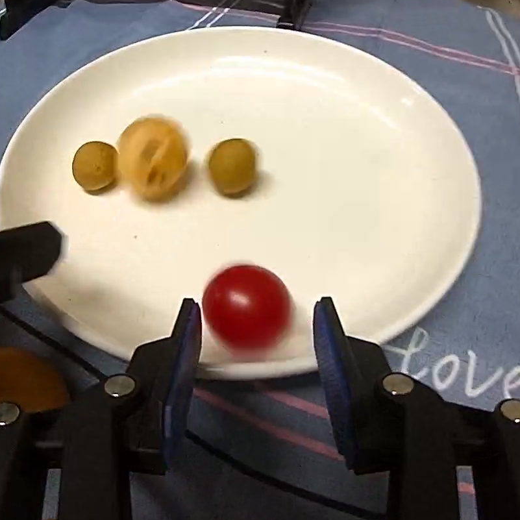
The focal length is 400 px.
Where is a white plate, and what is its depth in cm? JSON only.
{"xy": [364, 208], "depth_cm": 20.3}
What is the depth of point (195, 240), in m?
0.189
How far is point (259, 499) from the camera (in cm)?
11.5
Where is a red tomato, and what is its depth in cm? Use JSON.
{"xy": [245, 302], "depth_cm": 13.1}
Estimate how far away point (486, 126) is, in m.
0.249
